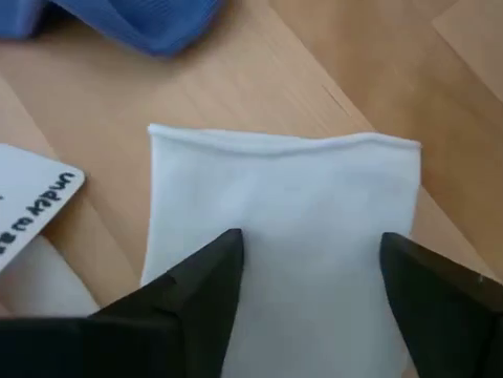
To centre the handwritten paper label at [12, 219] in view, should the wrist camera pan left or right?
left
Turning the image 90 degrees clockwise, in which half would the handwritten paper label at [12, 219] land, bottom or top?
top
